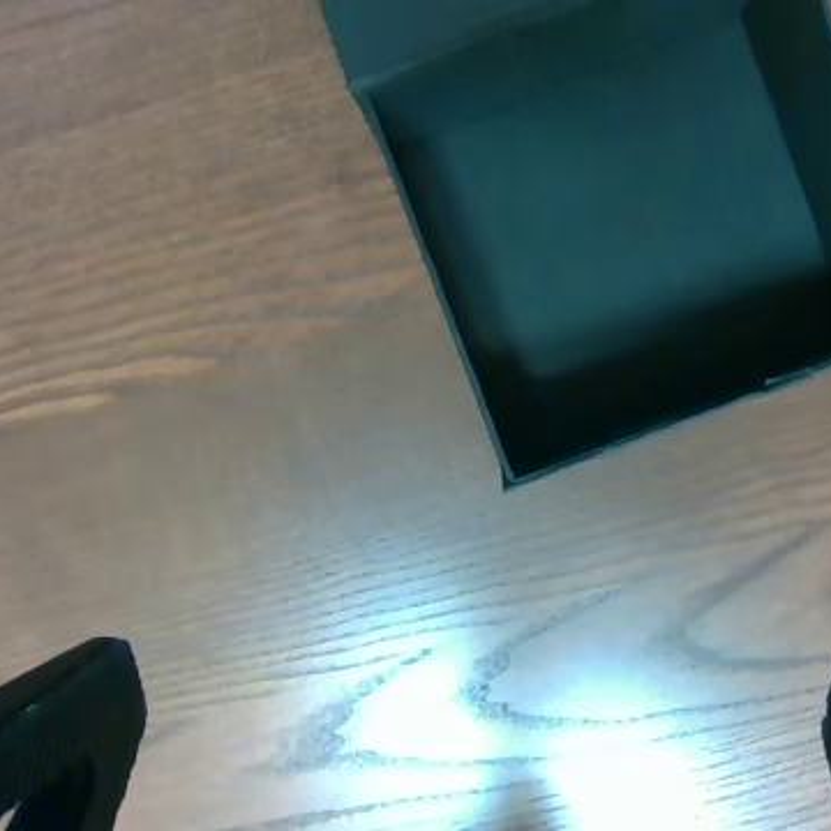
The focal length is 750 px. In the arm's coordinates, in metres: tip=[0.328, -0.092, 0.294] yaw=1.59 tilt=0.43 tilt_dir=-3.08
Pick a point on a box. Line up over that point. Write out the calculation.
Box: at (629, 148)
Where the gripper would land: (485, 464)
Error right in the image ≈ 0.072 m
Error up in the image ≈ 0.166 m
Image right, in the arm's axes = (cos(yaw), sin(yaw)) = (cos(1.59), sin(1.59)) = (-0.019, 1.000)
Image up, in the arm's axes = (-sin(yaw), cos(yaw)) = (-1.000, -0.019)
Move = error right × image right + error up × image up = 0.072 × (-0.019, 1.000) + 0.166 × (-1.000, -0.019) = (-0.167, 0.069) m
New position = tip + move = (0.328, -0.092) + (-0.167, 0.069) = (0.161, -0.023) m
Length of the move = √((-0.167)² + 0.069²) = 0.181 m
Lined up to begin with (within 0.02 m)? 0.181 ≥ 0.02, so no
